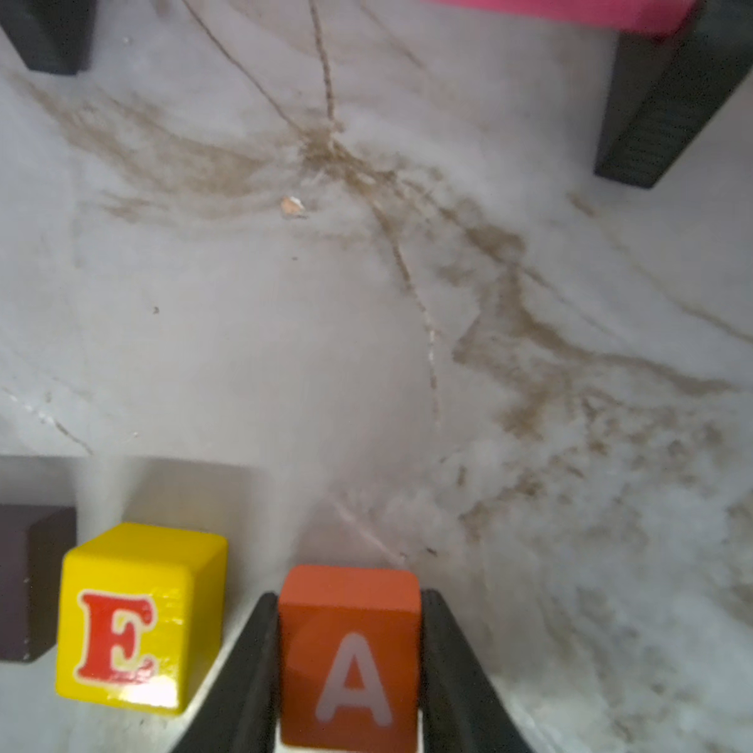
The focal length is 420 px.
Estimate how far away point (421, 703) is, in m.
0.084
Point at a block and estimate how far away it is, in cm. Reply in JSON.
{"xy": [349, 610], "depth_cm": 7.9}
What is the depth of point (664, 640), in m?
0.095
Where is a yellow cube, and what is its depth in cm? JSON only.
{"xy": [144, 578], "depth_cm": 8.6}
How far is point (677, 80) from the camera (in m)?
0.073
